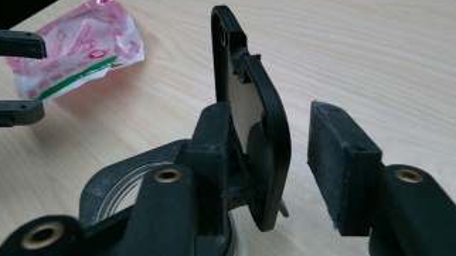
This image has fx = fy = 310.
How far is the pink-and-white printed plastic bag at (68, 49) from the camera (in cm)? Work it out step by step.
True size ≈ 14.7 cm
Edge pixels: (14, 73), (132, 22)
Apparent size = √((132 − 14)² + (73 − 22)²) = 129 px
Distance from the camera = focal length × true size ÷ apparent size = 310 × 14.7 ÷ 129 = 35.3 cm
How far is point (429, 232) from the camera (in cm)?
5.3
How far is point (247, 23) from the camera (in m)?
0.376
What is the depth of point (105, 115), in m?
0.317
